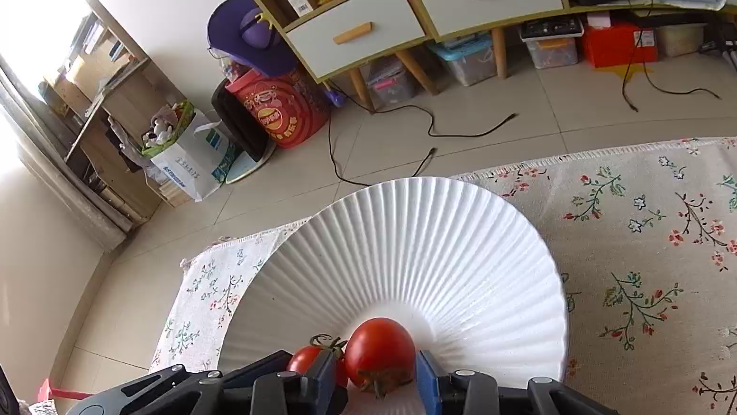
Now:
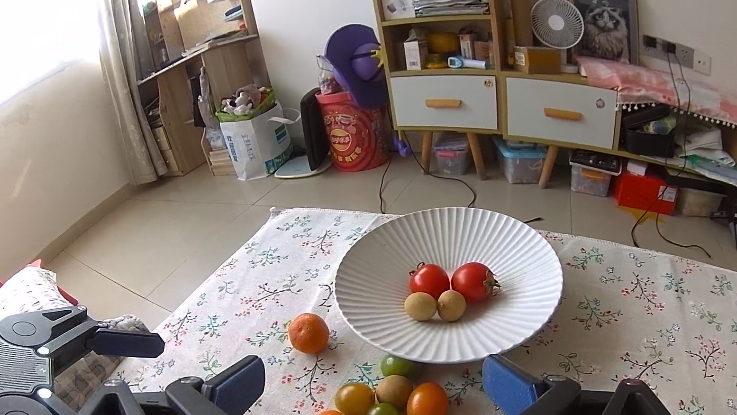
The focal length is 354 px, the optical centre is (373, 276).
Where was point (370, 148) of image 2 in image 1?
[304, 112]
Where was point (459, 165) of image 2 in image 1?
[403, 89]
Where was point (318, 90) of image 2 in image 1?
[226, 81]
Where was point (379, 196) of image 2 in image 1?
[331, 160]
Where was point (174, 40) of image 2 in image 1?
[79, 103]
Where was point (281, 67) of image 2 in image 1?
[185, 75]
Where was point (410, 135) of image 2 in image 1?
[338, 81]
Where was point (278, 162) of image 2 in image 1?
[224, 167]
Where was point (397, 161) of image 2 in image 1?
[338, 114]
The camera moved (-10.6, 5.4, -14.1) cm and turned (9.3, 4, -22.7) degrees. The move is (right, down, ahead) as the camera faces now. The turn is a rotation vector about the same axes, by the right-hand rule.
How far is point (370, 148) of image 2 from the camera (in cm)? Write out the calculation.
Match in image 1: (304, 112)
Lens distortion: too large to triangulate
Depth: about 134.2 cm
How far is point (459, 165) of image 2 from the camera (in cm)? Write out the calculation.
Match in image 1: (403, 89)
Lens distortion: too large to triangulate
Depth: about 119.9 cm
